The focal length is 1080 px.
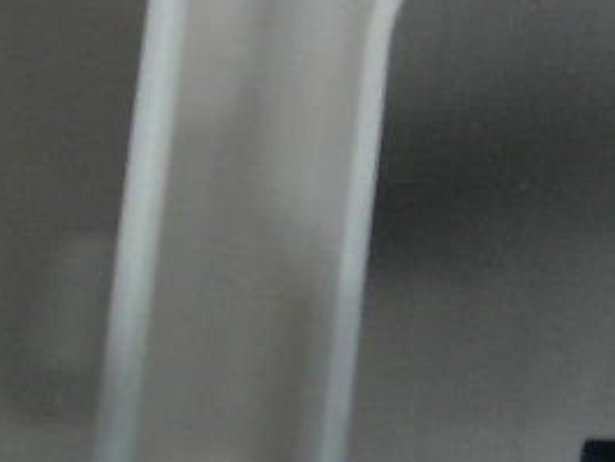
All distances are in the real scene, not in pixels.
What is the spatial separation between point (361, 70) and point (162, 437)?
7.4 cm

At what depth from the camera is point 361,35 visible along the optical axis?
17.9 centimetres

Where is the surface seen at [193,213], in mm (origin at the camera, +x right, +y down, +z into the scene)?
(-20, -3, 185)

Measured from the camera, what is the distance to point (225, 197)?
18.5 cm

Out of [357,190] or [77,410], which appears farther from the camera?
[77,410]

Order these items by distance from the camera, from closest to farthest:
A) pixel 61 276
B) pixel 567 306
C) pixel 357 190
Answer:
1. pixel 357 190
2. pixel 61 276
3. pixel 567 306

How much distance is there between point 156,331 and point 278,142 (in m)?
0.04

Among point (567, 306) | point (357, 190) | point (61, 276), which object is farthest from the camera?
point (567, 306)

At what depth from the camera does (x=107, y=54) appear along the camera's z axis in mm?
197

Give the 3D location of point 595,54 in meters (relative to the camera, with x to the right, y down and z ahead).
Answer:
(0.055, -0.034, 0.216)

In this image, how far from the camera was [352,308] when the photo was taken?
193 millimetres

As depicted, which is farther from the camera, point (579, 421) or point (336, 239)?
point (579, 421)

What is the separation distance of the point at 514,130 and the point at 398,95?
0.080 ft

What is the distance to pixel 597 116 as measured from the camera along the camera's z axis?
0.22 m

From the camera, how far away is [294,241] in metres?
0.19

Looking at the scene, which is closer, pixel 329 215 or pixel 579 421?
pixel 329 215

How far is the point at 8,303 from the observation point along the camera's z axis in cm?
20.7

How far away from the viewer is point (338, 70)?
180 millimetres

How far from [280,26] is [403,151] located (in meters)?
0.05

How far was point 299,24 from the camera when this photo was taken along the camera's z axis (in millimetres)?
178

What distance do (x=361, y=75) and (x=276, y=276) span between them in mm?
38

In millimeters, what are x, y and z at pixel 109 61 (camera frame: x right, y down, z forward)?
(-37, -32, 198)

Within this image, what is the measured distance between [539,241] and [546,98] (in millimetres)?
29
